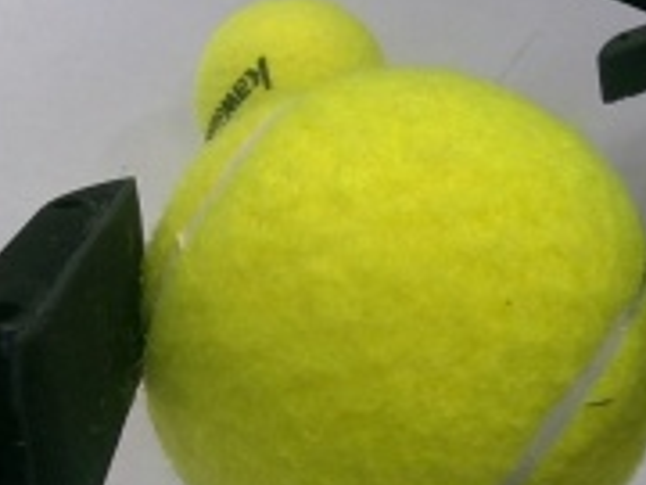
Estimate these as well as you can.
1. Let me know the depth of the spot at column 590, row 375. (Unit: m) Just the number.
0.088
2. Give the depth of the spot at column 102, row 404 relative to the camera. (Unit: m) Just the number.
0.093
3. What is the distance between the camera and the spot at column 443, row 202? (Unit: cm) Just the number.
8.9
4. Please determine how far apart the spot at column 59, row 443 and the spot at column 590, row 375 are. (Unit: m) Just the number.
0.059
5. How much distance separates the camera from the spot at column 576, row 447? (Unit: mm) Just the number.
88
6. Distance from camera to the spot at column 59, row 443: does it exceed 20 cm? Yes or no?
No.
